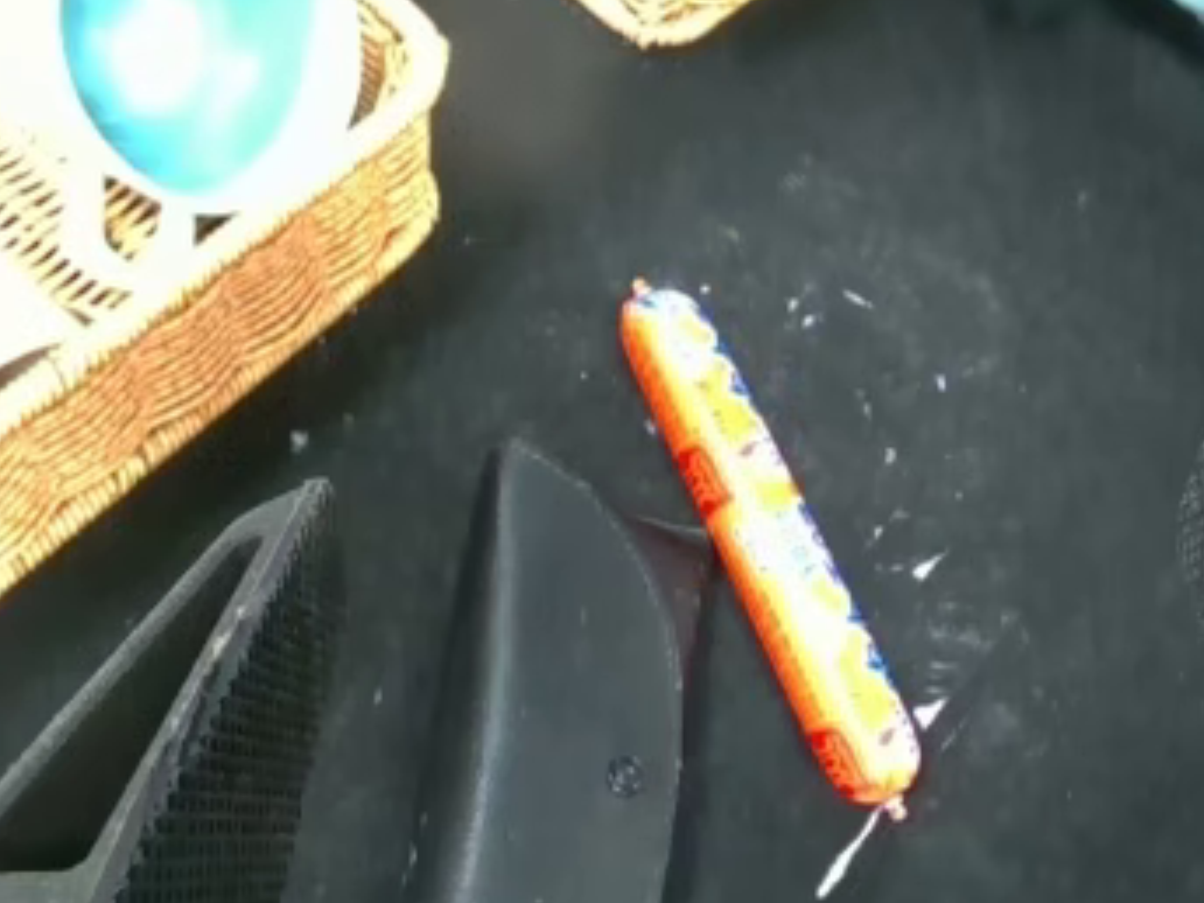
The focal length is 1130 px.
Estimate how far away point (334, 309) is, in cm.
34.3
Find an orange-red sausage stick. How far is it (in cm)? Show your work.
Pixel: (750, 505)
Edge pixels: (729, 567), (815, 527)
Size in pixels = sqrt((815 - 729)^2 + (567 - 527)^2) = 95 px
Real size: about 2.7 cm
Depth = focal length * real size / size in pixels = 1130 * 2.7 / 95 = 32.1 cm
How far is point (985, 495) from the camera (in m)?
0.36
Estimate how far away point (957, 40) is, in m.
0.43
